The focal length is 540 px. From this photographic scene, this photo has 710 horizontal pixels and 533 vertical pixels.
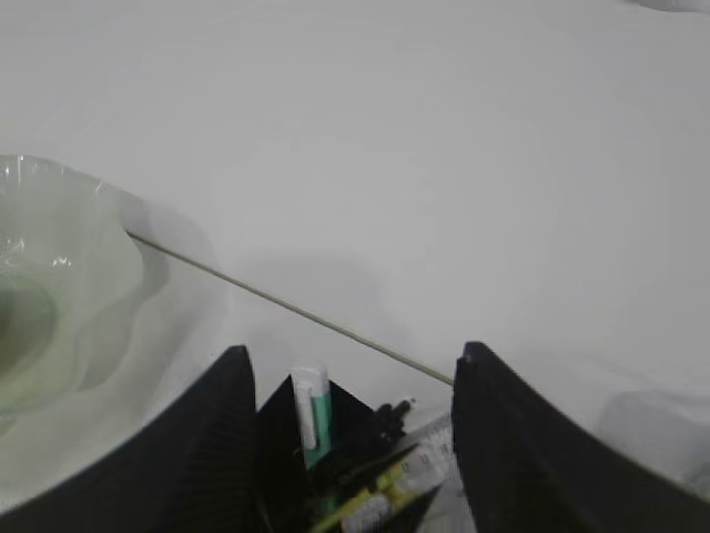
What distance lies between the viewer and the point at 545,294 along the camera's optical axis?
1.259 feet

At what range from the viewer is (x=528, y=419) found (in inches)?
3.39

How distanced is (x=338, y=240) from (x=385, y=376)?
11.4 cm

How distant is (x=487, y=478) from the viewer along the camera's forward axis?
9.6 centimetres

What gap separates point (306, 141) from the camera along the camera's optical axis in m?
0.478

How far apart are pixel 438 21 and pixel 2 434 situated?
553 mm

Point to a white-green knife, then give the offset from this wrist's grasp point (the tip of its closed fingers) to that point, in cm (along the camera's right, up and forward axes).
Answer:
[312,410], offset (-1.7, -4.2, 10.3)

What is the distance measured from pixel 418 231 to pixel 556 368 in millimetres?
137

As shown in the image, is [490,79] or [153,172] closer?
[153,172]

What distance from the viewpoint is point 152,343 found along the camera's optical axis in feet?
1.139

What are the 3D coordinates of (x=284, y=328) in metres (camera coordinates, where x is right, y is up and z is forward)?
(-0.048, -0.054, 0.358)

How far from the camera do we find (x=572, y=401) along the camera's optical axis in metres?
0.335

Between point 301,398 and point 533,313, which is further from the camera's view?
point 533,313

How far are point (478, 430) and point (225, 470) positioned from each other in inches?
1.80

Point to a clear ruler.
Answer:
[428, 466]

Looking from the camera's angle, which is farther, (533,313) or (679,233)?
(679,233)

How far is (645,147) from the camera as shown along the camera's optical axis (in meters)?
0.490

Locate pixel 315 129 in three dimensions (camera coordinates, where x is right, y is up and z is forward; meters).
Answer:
(-0.037, 0.104, 0.488)

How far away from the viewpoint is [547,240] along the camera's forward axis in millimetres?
415
